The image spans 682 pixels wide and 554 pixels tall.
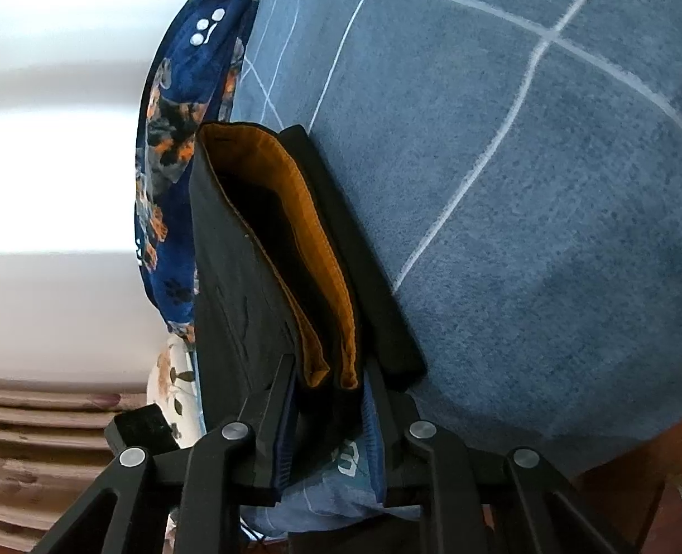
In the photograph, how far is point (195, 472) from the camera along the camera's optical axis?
0.197ft

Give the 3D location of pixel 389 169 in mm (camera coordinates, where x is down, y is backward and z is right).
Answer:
(-43, -131, 20)

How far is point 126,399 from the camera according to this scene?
1.152 meters

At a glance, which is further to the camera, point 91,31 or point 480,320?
point 91,31

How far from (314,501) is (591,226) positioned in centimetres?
20.5

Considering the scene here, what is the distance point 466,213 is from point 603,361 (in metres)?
0.058

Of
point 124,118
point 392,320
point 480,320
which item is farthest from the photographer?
point 124,118

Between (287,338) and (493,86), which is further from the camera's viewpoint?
(287,338)

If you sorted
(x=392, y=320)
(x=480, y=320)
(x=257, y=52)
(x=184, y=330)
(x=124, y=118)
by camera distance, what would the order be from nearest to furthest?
(x=480, y=320), (x=392, y=320), (x=257, y=52), (x=124, y=118), (x=184, y=330)

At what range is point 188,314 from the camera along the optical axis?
73.1cm

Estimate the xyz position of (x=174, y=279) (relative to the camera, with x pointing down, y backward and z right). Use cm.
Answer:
(0.5, -64.9, -34.2)

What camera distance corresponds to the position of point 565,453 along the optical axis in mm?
68

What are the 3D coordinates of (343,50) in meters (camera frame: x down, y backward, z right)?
(-0.128, -0.163, 0.002)

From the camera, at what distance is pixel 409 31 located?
0.113 m

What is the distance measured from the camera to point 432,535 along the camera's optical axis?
4.9cm

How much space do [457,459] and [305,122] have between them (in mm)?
205

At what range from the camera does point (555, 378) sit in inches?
2.80

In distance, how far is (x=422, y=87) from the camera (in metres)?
0.110

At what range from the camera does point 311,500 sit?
184 mm

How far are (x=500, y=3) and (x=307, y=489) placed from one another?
0.256 meters

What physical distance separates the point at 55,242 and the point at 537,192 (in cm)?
99.2

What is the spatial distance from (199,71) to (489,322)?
0.527m
